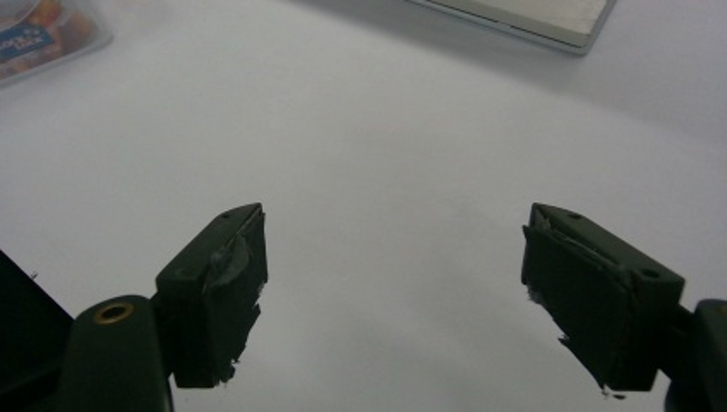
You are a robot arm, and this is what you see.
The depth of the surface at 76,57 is 0.286 m.
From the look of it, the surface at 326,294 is 0.179 m from the camera.
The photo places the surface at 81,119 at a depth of 0.252 m.
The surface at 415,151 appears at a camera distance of 0.217 m.
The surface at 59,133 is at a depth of 0.246 m.
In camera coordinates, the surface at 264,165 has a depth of 0.221 m.
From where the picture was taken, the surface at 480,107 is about 0.231 m away.
